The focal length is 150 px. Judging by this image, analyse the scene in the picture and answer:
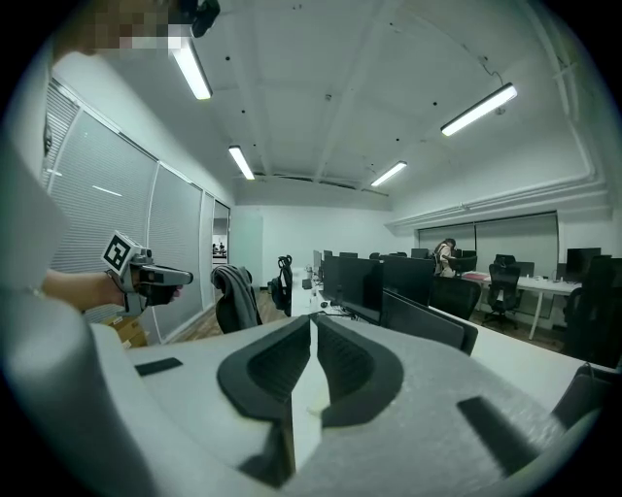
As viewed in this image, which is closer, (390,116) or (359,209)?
(390,116)

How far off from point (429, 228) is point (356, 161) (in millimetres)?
2743

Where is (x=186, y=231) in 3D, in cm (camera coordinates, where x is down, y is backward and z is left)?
(-21.3, -202.7, 214.0)

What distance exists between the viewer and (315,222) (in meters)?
4.375

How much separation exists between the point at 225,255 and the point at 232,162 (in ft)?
8.571

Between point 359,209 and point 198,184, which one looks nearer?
point 198,184

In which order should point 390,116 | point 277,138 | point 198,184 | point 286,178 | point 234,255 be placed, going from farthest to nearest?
point 286,178 > point 234,255 > point 277,138 > point 198,184 > point 390,116

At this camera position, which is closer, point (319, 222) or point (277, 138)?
point (277, 138)

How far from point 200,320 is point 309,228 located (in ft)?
11.463

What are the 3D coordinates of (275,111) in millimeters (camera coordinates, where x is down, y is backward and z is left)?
(-2316, -1982, 638)

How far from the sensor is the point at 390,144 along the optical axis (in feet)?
8.371

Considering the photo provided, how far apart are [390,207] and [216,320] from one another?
19.290 ft

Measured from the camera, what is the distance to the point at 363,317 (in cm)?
81.2

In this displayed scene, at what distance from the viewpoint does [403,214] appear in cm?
421.2

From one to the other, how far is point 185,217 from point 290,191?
302.9 centimetres

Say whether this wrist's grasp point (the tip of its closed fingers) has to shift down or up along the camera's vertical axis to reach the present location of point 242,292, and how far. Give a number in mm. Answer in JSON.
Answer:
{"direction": "down", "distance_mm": 235}

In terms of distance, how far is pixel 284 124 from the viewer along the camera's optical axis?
2342 mm

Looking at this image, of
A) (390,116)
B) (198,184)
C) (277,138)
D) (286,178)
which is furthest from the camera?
(286,178)

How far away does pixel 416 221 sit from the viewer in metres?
3.533

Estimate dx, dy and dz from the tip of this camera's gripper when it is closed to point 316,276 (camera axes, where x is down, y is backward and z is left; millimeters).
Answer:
(536, -2527, -82)

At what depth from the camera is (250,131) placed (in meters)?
2.531

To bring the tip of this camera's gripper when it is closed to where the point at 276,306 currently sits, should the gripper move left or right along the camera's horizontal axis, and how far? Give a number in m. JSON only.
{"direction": "left", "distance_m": 0.493}

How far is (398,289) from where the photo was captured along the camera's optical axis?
3.098 ft

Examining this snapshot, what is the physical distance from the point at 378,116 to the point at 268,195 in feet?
11.424

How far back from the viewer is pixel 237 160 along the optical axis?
2.335 m

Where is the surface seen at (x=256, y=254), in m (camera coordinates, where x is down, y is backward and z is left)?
(0.311, -4.040, 1.613)

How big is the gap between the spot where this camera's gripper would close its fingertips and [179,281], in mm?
276
